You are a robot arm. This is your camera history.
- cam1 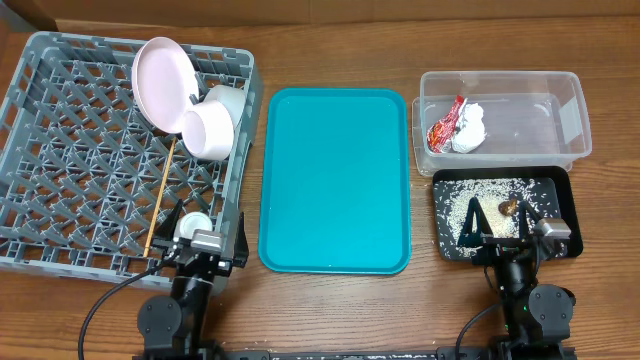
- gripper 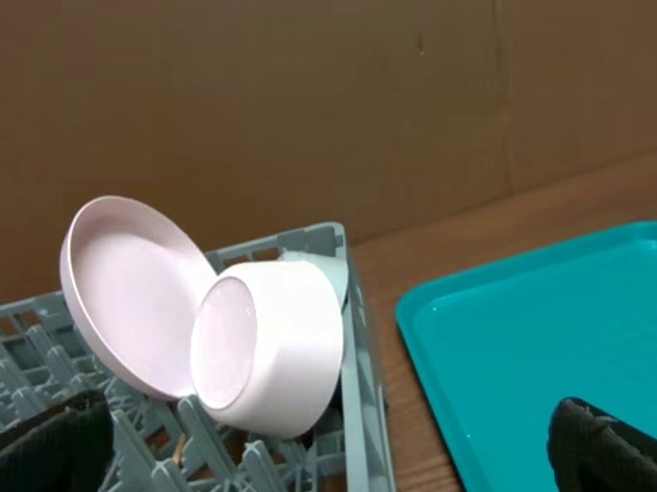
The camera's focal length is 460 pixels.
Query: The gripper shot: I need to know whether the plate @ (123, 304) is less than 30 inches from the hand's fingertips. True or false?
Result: true
